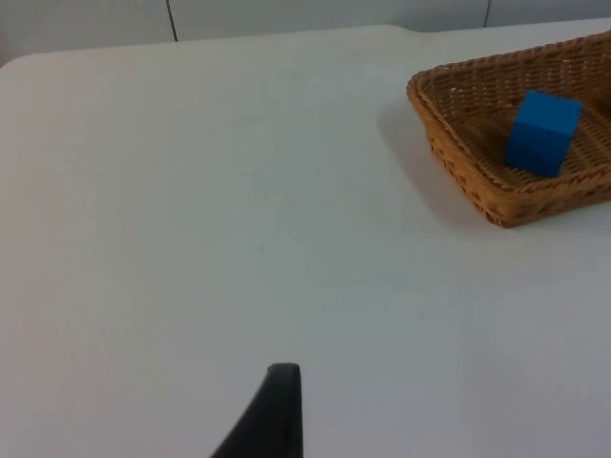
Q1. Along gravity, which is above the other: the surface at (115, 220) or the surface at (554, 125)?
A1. surface at (554, 125)

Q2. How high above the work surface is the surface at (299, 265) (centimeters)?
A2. 0.0

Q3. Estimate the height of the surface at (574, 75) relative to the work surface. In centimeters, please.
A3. 3.4

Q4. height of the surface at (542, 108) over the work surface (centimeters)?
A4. 6.8

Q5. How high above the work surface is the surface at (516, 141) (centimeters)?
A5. 4.7

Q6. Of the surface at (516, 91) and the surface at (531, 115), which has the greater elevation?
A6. surface at (531, 115)

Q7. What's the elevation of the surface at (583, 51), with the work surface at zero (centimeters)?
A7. 5.5

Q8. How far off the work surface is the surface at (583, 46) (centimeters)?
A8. 5.9

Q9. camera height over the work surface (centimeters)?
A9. 39.2

